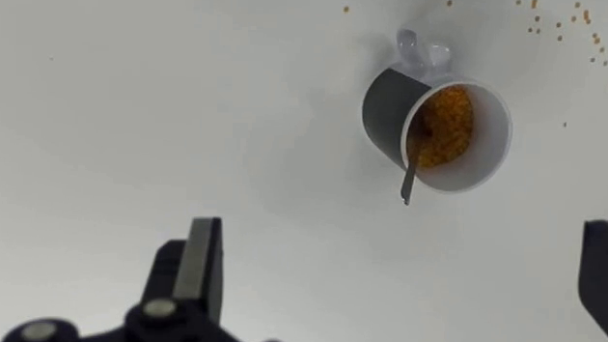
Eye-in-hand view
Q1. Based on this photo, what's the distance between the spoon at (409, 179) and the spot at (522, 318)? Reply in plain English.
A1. A string stretched from the spoon at (409, 179) to the spot at (522, 318) would measure 0.278m.

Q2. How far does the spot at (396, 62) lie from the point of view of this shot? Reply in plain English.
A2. The depth of the spot at (396, 62) is 0.574m.

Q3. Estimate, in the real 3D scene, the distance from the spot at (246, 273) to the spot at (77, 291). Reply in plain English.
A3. The actual distance between the spot at (246, 273) and the spot at (77, 291) is close to 0.150m.

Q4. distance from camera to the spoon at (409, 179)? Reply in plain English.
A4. Measured from the camera, the spoon at (409, 179) is 0.508m away.

